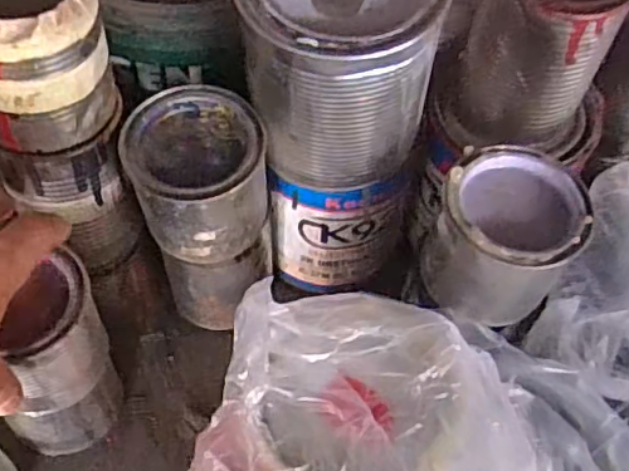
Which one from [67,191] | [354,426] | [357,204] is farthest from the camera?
[357,204]

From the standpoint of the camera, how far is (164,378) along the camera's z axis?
47.1 cm

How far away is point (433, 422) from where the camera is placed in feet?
1.001

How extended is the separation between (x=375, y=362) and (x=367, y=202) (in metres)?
0.129

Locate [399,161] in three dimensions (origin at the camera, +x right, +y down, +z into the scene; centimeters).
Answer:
(4.9, -4.3, 41.5)

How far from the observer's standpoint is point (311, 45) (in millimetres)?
314

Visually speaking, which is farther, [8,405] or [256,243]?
[256,243]

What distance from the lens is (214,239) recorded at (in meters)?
0.386

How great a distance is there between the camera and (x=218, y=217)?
1.225ft

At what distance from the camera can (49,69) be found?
12.66 inches

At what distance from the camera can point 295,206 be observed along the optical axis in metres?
0.438

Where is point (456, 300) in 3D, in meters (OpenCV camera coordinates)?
(0.077, 0.036, 0.385)

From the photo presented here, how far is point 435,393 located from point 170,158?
184 mm

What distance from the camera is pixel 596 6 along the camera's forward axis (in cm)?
35.3

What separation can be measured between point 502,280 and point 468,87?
12.0cm

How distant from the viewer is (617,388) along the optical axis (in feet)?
1.192

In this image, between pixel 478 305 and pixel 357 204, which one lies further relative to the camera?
pixel 357 204

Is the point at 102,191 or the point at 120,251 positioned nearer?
the point at 102,191

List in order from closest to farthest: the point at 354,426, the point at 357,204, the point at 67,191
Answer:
the point at 354,426 → the point at 67,191 → the point at 357,204

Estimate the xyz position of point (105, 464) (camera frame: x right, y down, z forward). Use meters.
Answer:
(-0.134, 0.147, 0.437)

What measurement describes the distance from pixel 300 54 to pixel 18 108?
5.27 inches

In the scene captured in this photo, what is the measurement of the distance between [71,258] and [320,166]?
0.141 metres

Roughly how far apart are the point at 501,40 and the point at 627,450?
0.228 metres
